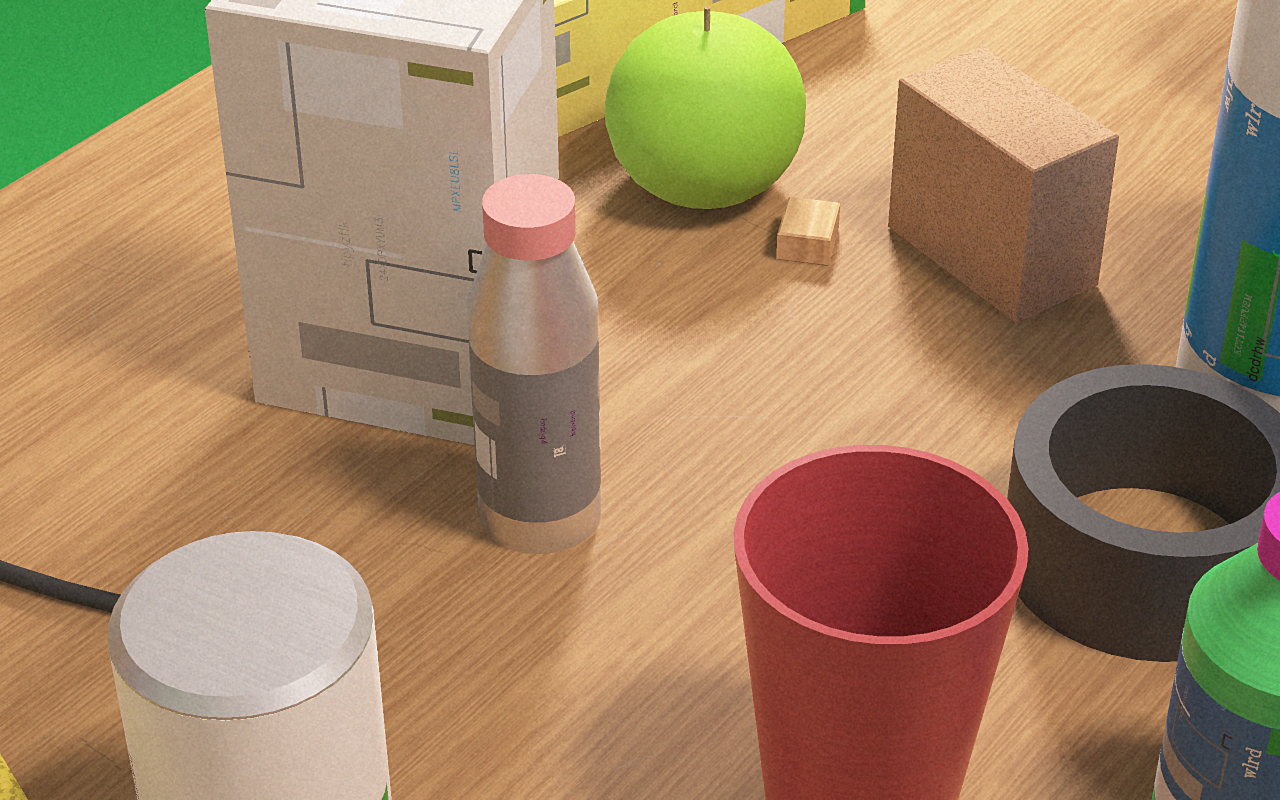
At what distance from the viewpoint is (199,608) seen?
707 mm

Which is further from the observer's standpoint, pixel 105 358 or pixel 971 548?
pixel 105 358

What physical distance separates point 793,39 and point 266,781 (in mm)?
553

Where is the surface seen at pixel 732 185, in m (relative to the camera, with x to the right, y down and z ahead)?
(0.037, -0.086, 1.012)

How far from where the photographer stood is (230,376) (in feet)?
3.156

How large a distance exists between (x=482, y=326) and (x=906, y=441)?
0.608 ft

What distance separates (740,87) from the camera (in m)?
0.997

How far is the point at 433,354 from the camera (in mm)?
907

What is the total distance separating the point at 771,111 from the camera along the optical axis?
1003 mm

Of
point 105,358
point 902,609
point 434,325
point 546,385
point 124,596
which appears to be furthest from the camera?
point 105,358

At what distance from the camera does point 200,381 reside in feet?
3.148

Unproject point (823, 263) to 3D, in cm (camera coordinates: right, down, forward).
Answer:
(7.4, -5.5, 101.5)

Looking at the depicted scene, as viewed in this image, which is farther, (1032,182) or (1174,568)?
(1032,182)

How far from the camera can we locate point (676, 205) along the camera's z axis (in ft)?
3.440

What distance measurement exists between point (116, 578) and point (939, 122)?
1.172 feet

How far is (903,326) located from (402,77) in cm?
24.8

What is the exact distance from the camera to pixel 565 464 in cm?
86.2
